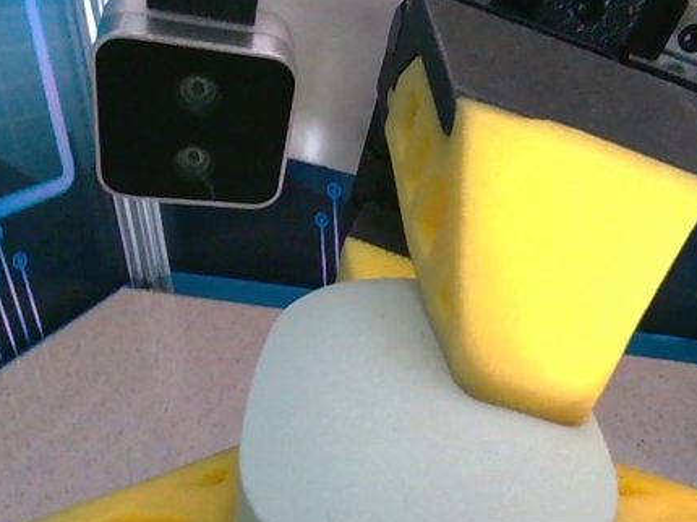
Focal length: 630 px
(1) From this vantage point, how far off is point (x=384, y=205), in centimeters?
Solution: The camera is 15 centimeters from point (x=384, y=205).
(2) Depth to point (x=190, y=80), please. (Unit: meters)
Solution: The depth is 0.13 meters.
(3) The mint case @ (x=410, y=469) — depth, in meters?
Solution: Around 0.06 meters.
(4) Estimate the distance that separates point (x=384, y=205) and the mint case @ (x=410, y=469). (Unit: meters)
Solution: About 0.10 meters, straight-line.
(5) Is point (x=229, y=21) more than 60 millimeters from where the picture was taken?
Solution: yes
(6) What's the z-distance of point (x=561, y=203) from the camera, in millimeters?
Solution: Approximately 71 millimeters.
